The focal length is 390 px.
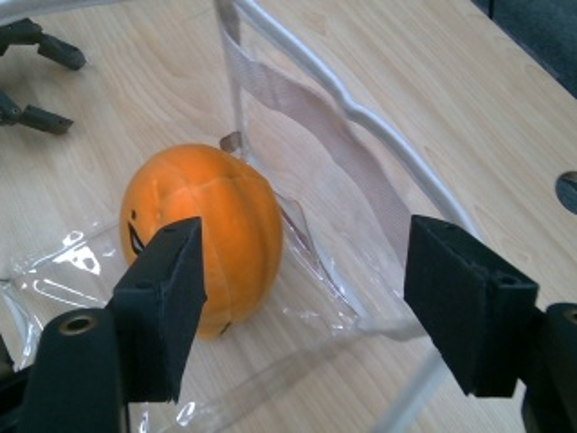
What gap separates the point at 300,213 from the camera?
1.206ft

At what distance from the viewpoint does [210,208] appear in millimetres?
221

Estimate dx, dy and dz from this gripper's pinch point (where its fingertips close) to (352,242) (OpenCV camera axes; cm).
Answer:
(5.4, 1.7, 24.9)

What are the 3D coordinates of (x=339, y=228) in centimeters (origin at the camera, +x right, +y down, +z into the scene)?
(4.7, 1.1, 36.6)

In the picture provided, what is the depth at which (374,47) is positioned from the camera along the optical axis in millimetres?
440

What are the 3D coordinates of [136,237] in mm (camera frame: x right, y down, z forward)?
(-94, 13, 237)

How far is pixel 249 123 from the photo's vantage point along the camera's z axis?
0.40 metres

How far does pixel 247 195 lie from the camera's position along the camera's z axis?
24.4cm

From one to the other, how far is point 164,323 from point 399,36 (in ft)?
1.52

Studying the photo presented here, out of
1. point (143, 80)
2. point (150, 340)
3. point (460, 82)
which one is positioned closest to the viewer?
point (150, 340)

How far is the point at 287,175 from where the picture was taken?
380 millimetres

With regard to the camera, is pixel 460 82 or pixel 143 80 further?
pixel 460 82

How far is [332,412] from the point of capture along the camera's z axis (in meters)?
0.31

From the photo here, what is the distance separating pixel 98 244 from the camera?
343 mm

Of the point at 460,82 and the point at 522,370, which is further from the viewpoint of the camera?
the point at 460,82

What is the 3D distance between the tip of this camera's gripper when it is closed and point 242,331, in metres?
0.24

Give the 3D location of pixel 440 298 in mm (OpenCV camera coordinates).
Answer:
(33, 18, 86)

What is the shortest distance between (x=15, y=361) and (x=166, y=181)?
22.0cm

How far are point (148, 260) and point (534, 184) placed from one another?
421 millimetres

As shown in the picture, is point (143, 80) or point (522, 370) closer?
point (522, 370)

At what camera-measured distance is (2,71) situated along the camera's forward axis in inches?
15.56

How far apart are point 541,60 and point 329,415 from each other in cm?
142.2

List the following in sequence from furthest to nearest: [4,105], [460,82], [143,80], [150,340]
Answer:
[460,82], [143,80], [4,105], [150,340]

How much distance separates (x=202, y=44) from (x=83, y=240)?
244mm

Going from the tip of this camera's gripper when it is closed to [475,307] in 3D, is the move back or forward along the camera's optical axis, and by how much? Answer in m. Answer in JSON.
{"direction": "back", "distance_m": 0.038}

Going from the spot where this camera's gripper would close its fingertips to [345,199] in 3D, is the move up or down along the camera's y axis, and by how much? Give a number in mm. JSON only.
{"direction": "up", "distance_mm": 23}

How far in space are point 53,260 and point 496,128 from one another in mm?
450
